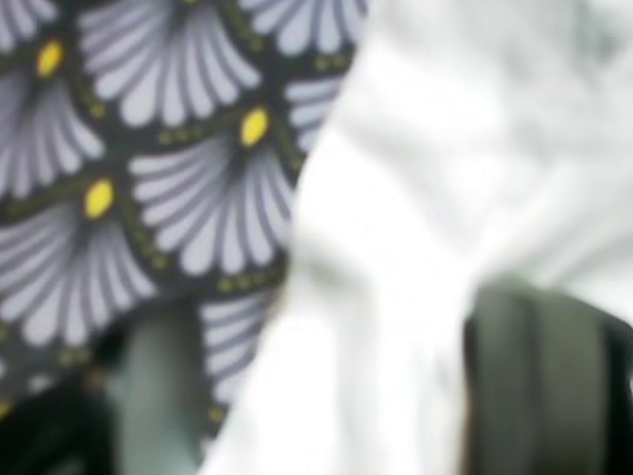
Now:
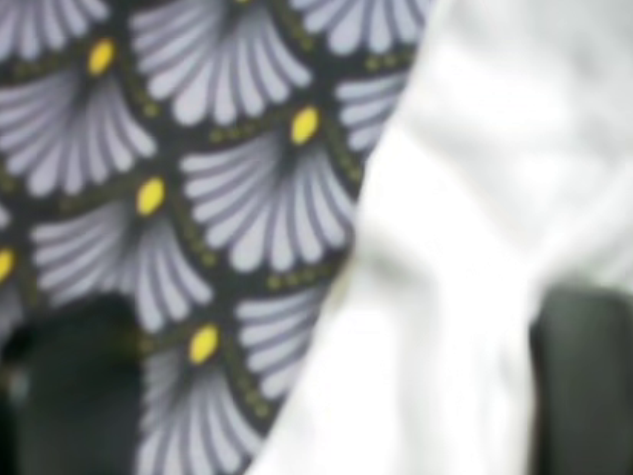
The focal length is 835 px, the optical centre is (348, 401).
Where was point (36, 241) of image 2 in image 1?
out of view
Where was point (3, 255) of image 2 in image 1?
out of view
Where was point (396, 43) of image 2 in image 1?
[345, 43]
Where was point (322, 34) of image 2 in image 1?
[271, 34]
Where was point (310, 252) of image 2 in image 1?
[261, 254]
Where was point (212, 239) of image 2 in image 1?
[162, 242]
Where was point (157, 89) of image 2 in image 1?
[104, 90]
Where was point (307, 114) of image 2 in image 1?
[256, 115]
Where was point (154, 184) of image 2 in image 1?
[102, 187]
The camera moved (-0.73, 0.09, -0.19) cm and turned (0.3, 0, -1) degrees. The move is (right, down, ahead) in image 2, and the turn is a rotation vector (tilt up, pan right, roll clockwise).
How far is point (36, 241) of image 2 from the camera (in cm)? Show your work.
Same point in image 1: out of view, so can't triangulate
Estimated depth: about 14.3 cm
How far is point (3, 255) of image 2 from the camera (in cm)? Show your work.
Same point in image 1: out of view, so can't triangulate
Estimated depth: about 14.4 cm
